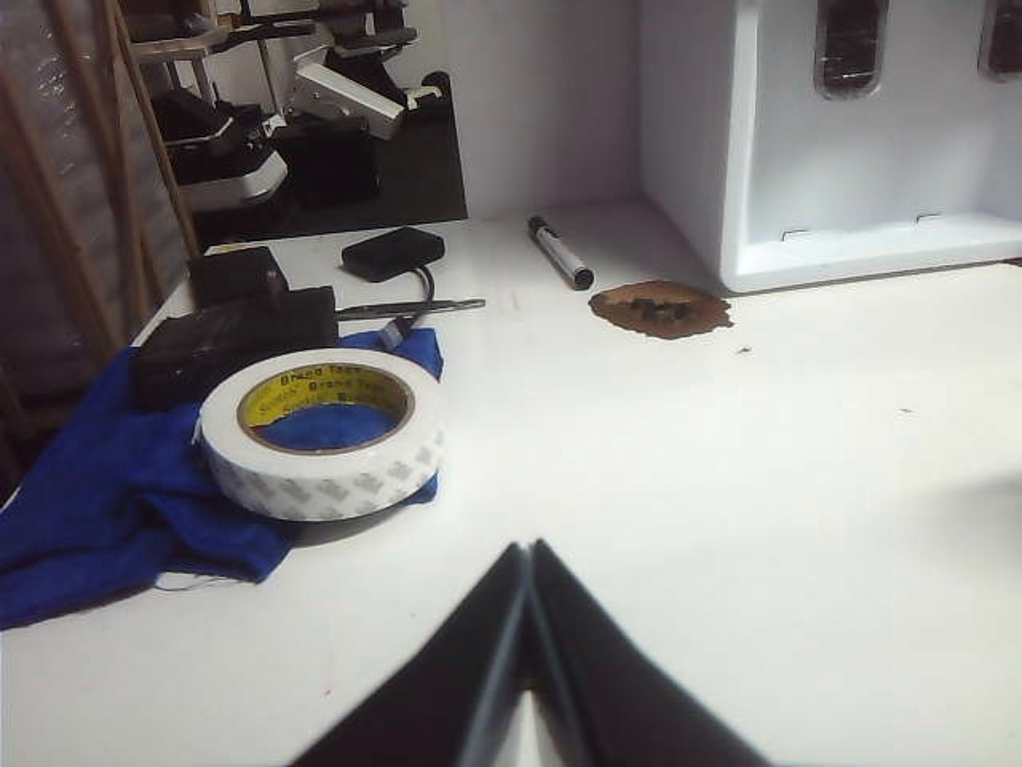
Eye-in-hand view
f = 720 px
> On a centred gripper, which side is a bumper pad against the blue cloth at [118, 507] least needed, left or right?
right
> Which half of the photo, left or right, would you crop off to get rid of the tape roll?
left
